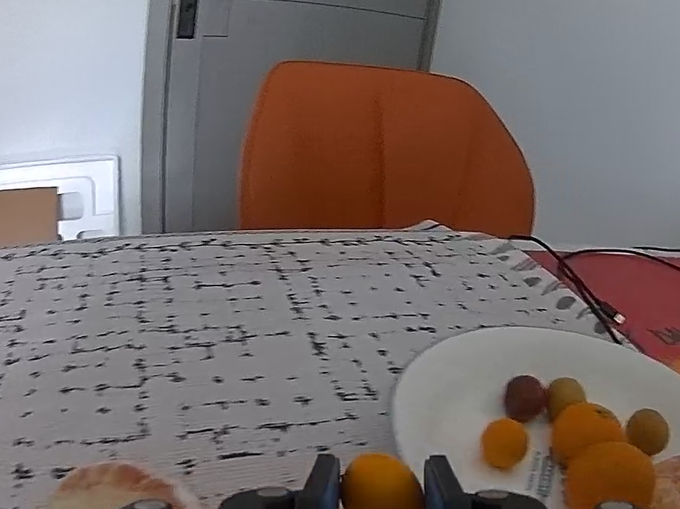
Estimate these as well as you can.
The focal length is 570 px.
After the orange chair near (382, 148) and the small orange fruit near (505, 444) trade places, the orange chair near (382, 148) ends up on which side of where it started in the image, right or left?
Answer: right
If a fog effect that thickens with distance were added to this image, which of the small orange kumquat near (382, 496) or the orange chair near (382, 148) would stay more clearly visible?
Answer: the small orange kumquat
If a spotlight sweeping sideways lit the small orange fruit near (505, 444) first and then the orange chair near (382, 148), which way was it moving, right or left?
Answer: left
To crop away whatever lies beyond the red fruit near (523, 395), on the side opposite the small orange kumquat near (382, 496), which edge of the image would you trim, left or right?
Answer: right
